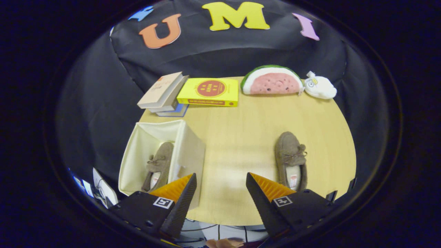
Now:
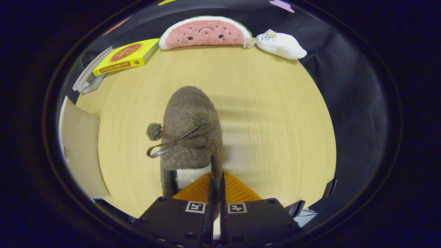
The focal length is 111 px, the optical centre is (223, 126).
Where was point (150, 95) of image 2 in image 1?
[257, 133]
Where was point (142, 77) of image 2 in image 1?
[242, 117]
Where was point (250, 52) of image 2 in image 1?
[302, 97]
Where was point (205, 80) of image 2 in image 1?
[287, 125]
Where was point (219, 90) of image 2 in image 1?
[295, 131]
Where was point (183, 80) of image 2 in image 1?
[275, 124]
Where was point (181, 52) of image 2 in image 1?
[261, 99]
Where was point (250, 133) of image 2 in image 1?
[311, 154]
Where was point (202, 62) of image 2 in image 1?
[280, 110]
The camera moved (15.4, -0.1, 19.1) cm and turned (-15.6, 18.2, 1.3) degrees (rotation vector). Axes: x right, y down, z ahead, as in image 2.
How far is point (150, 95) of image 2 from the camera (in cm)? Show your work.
In image 1: (257, 133)
Lens distortion: too large to triangulate
Estimated depth ≈ 19.4 cm
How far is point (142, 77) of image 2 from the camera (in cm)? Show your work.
In image 1: (242, 117)
Lens distortion: too large to triangulate
Estimated depth ≈ 20.9 cm
